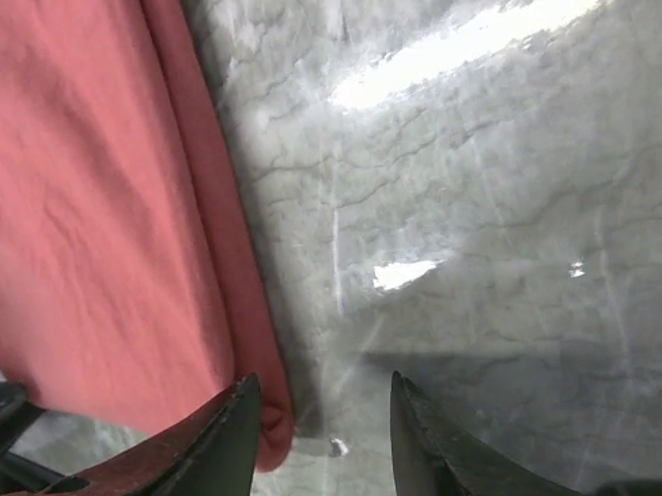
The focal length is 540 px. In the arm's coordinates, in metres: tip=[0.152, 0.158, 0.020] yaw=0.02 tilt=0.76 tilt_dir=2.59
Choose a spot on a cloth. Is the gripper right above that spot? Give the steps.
Cloth: pixel (61, 139)
Going straight down, the gripper lands at: (355, 367)
Error right in the image ≈ -0.121 m
Error up in the image ≈ 0.056 m
Image right, in the arm's axes = (cos(yaw), sin(yaw)) = (cos(0.02), sin(0.02)) = (1.000, 0.020)
Image up, in the arm's axes = (-sin(yaw), cos(yaw)) = (-0.020, 1.000)
Move = error right × image right + error up × image up = -0.121 × (1.000, 0.020) + 0.056 × (-0.020, 1.000) = (-0.122, 0.054) m
Target = tip + move = (0.152, 0.158) + (-0.122, 0.054) = (0.030, 0.212) m
Length of the move = √((-0.122)² + 0.054²) = 0.133 m
Lined up (within 0.02 m)? 0.133 ≥ 0.02, so no
